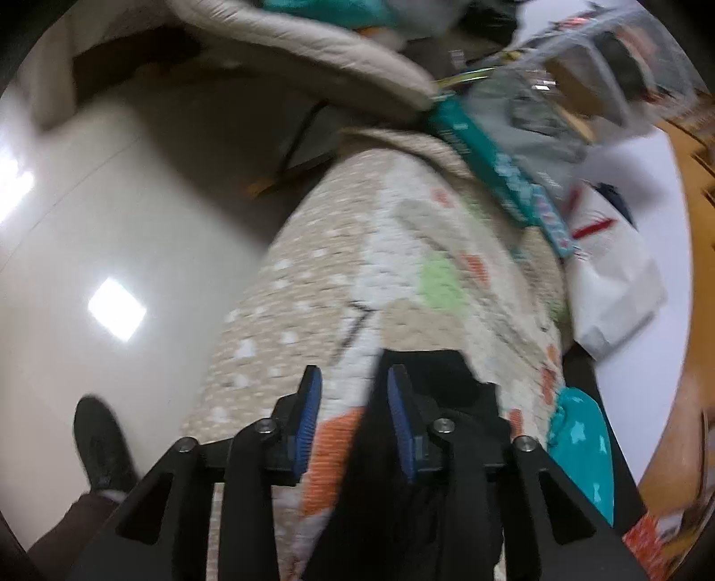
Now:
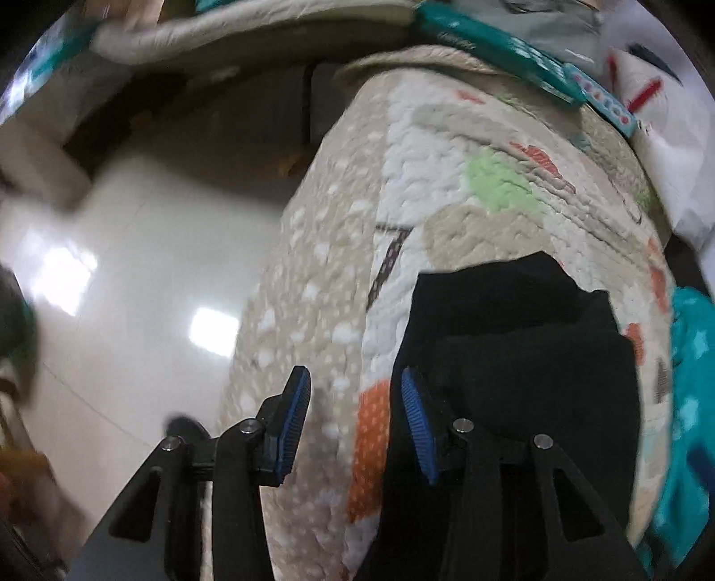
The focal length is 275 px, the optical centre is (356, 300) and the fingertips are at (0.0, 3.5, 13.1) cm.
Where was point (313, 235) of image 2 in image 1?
[296, 290]
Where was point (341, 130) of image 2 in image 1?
[333, 195]
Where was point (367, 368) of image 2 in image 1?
[326, 406]
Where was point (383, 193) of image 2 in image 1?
[359, 274]
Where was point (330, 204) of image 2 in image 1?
[314, 267]
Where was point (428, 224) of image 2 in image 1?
[384, 310]
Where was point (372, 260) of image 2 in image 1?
[341, 328]
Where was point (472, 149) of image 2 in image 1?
[430, 251]
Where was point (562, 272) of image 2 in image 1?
[465, 364]
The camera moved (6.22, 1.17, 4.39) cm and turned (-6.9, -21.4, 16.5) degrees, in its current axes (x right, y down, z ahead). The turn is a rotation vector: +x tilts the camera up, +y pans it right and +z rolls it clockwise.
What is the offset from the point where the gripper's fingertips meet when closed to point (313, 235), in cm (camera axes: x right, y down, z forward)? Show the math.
Match in image 1: (296, 290)
Lens distortion: small
Corrected for the turn = (296, 290) rotated by (6.9, 21.4, -16.5) degrees = (393, 260)
Disparity in x = 393 - 313 = 80 px
Pixels from centre = 393 - 356 = 37 px
Depth = (focal length * move right - pixels from centre * move ahead) / disparity = (275 * 6.22 - 37 * 4.39) / 80 = (1710.5 - 162.43) / 80 = 1548.07 / 80 = 19.4 cm
Right of the camera = (x - centre x) * depth / focal length = (313 - 356) * 19.4 / 275 = -3.0 cm
Down from the camera = (y - centre y) * depth / focal length = (235 - 300) * 19.4 / 275 = -4.6 cm
From the fingertips = (right, down, depth) - fingertips = (-3.0, -4.6, 19.4) - (0.0, 3.5, 13.1) = (-3.0, -8.1, 6.3) cm
Between the fingers? no
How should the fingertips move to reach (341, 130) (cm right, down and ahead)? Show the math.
Match in image 1: (333, 195)
Lens distortion: significant, but it mostly cancels in the depth
Corrected for the turn = (333, 195) rotated by (6.9, 21.4, -16.5) degrees = (401, 149)
Disparity in x = 401 - 341 = 60 px
Pixels from centre = 401 - 356 = 45 px
Depth = (focal length * move right - pixels from centre * move ahead) / disparity = (275 * 6.22 - 45 * 4.39) / 60 = (1710.5 - 197.55) / 60 = 1512.95 / 60 = 25.2 cm
Right of the camera ≈ -1.7 cm
Down from the camera ≈ -18.1 cm
From the fingertips = (right, down, depth) - fingertips = (-1.7, -18.1, 25.2) - (0.0, 3.5, 13.1) = (-1.7, -21.6, 12.1) cm
Between the fingers? no
